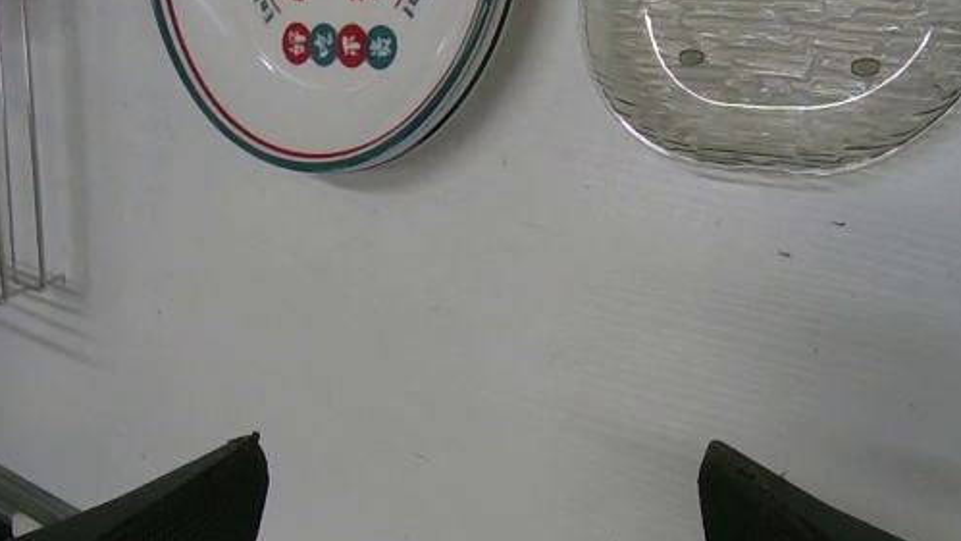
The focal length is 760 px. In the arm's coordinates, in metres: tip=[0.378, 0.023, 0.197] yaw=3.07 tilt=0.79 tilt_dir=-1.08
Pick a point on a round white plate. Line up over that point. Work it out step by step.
Round white plate: at (330, 24)
Spot straight below the gripper: (713, 317)
Error right in the image ~ -0.177 m
Error up in the image ~ 0.123 m
Image right, in the arm's axes = (cos(yaw), sin(yaw)) = (cos(3.07), sin(3.07)) = (-0.997, 0.072)
Image up, in the arm's axes = (-sin(yaw), cos(yaw)) = (-0.072, -0.997)
Move = error right * image right + error up * image up = -0.177 * (-0.997, 0.072) + 0.123 * (-0.072, -0.997) = (0.168, -0.135) m
Goal = tip + move = (0.378, 0.023) + (0.168, -0.135) = (0.546, -0.112) m
Distance to move = sqrt(0.168**2 + (-0.135)**2) = 0.216 m
Lined up before moving (within 0.02 m)? 0.216 >= 0.02, so no
